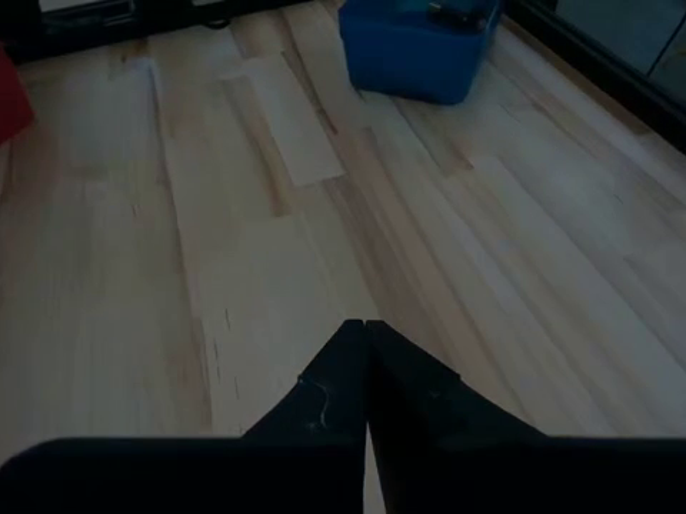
please estimate depth for the spot at (x=563, y=403)
Answer in cm. Just the number. Answer: 25.2
Where along the depth axis is the spot at (x=277, y=293), counting from the camera, in cm? Just the number. Answer: 30.1
What is the distance between the spot at (x=410, y=227) and the spot at (x=242, y=146), measured point to point, in cm? Just the number. Answer: 16.6
